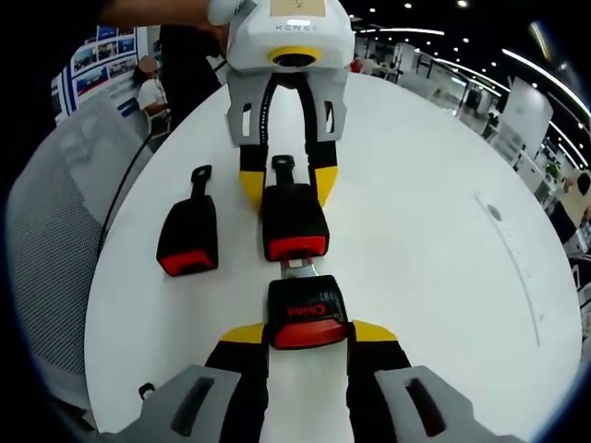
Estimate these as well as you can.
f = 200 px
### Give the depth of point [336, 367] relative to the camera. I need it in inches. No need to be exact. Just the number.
4

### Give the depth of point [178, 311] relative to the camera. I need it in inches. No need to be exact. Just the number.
5

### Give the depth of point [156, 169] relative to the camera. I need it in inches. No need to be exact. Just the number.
10

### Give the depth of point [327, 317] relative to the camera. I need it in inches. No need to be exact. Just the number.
4

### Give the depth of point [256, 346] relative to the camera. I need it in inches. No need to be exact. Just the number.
3

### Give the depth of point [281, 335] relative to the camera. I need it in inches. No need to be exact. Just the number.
4

